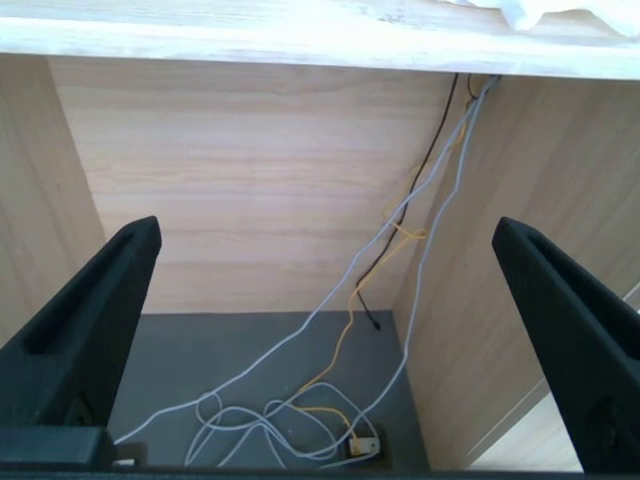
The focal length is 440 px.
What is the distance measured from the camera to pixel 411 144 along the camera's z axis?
0.917 m

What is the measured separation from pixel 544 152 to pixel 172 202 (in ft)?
2.326

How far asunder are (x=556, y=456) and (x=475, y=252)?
401 millimetres

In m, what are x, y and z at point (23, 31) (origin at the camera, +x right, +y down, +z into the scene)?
(-0.150, -0.105, 0.221)

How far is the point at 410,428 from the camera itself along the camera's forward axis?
1.093 meters

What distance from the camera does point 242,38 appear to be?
9.23 inches

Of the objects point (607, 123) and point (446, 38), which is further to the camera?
point (607, 123)

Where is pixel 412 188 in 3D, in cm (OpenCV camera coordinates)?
(20.2, -11.1, 99.3)

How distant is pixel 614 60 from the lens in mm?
263

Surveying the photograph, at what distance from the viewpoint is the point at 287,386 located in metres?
1.119

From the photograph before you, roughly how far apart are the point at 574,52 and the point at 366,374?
39.79 inches

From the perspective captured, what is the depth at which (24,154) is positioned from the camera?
66.1 cm

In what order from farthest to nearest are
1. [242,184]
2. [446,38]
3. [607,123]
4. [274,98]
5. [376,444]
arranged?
1. [376,444]
2. [242,184]
3. [274,98]
4. [607,123]
5. [446,38]

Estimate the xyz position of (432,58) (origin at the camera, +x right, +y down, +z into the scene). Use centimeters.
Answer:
(6.2, -10.0, 25.2)

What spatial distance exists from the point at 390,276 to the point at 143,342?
676mm

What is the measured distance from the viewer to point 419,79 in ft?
2.711

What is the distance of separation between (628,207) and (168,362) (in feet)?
3.324

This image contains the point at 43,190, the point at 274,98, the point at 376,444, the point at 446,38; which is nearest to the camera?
the point at 446,38

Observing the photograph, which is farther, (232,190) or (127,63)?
(232,190)

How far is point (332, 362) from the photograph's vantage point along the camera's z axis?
117.2 centimetres

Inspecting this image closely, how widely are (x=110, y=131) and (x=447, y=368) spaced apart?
828 mm

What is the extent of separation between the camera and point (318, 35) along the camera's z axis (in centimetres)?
24.2

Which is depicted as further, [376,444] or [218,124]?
[376,444]
